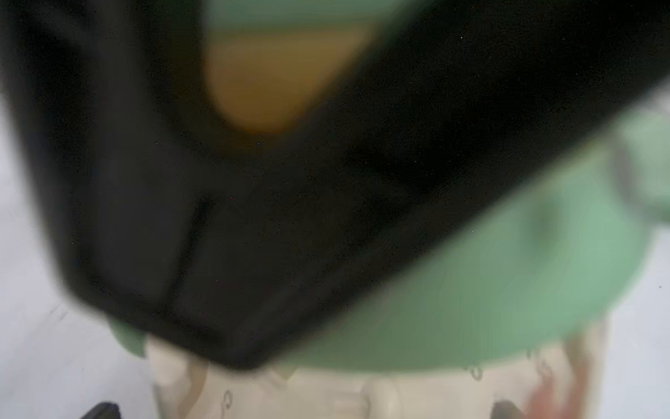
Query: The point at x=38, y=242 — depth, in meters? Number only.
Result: 0.220
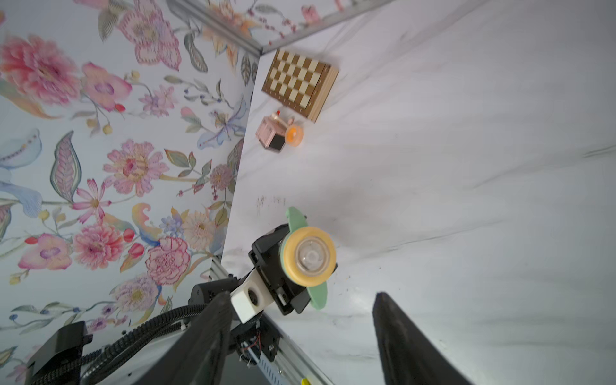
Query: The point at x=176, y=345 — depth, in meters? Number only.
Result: 0.066
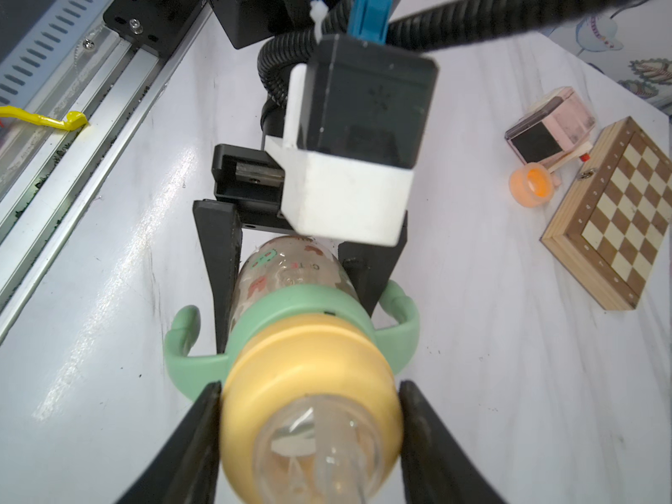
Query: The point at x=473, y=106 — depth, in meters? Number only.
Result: 0.404
